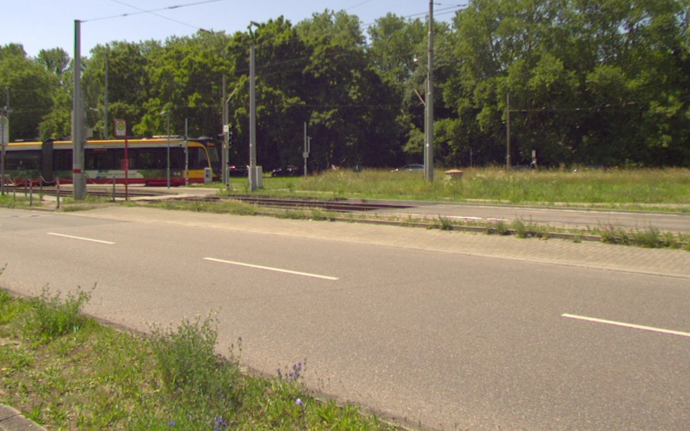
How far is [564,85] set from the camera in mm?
66807

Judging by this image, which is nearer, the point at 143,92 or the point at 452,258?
the point at 452,258

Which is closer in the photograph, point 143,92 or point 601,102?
point 143,92

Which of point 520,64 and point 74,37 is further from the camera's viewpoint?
point 520,64

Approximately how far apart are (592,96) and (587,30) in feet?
26.3

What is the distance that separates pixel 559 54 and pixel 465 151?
15.3 m

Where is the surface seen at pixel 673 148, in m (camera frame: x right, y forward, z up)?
(34.41, 65.85, 6.97)

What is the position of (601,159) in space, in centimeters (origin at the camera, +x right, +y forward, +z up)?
(2797, 6831, 609)

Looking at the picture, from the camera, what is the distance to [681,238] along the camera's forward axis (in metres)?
11.3

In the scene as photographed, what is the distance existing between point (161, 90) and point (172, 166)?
22965 mm

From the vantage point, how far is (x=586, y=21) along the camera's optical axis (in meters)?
71.3

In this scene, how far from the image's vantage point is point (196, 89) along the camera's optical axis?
6215 centimetres

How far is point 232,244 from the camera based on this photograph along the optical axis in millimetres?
12488

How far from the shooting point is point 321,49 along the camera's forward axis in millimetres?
59367

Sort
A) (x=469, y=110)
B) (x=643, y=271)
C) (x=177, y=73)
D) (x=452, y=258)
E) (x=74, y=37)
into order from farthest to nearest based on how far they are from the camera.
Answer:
(x=469, y=110), (x=177, y=73), (x=74, y=37), (x=452, y=258), (x=643, y=271)

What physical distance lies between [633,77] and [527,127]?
1348cm

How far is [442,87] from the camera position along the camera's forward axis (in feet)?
250

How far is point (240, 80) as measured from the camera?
6300 centimetres

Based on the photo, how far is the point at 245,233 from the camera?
1481 centimetres

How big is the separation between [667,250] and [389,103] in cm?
5400

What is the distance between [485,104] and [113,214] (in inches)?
2309

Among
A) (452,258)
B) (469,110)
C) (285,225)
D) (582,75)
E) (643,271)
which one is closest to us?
(643,271)

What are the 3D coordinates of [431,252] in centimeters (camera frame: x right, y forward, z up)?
(158, 1146, -65)
